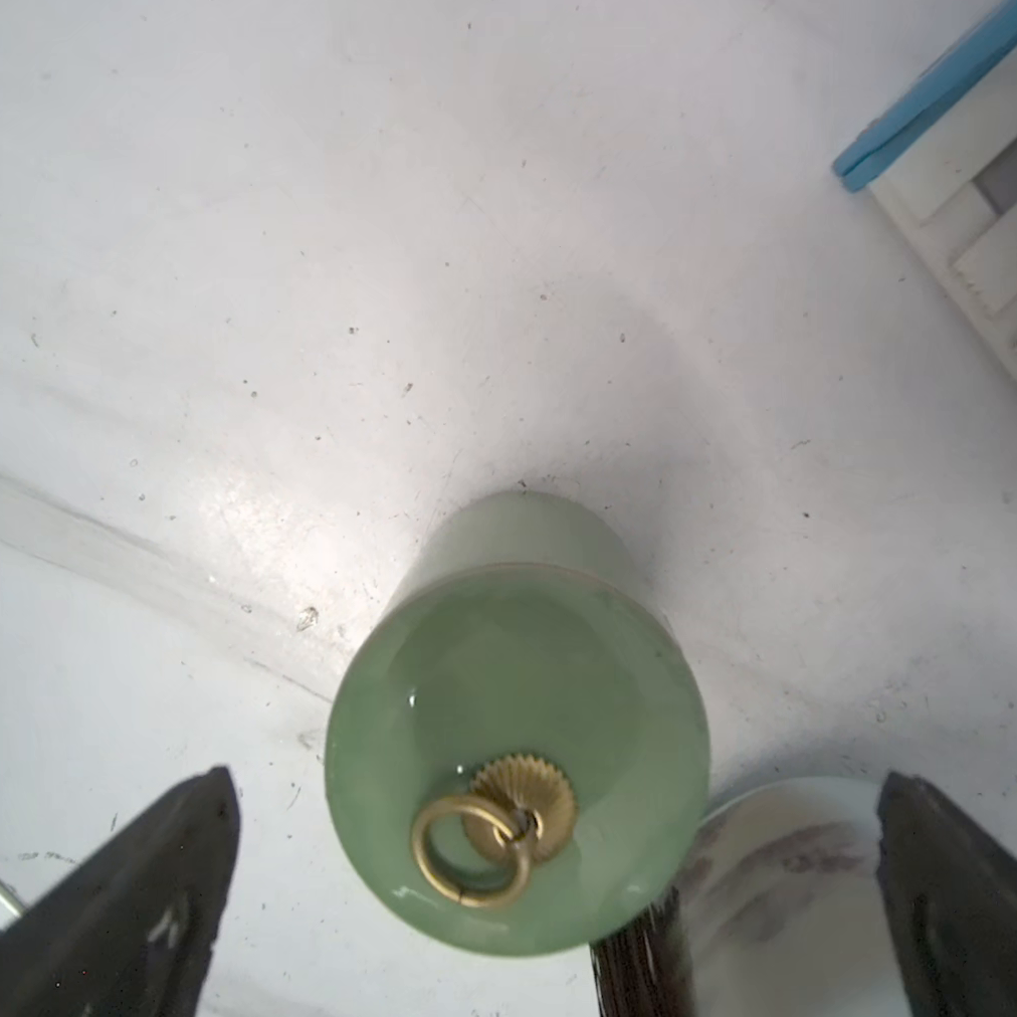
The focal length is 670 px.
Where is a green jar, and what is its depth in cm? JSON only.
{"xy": [518, 659], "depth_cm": 12.5}
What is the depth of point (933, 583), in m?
0.22
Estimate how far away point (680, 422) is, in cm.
21.5
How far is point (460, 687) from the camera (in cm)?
12.5
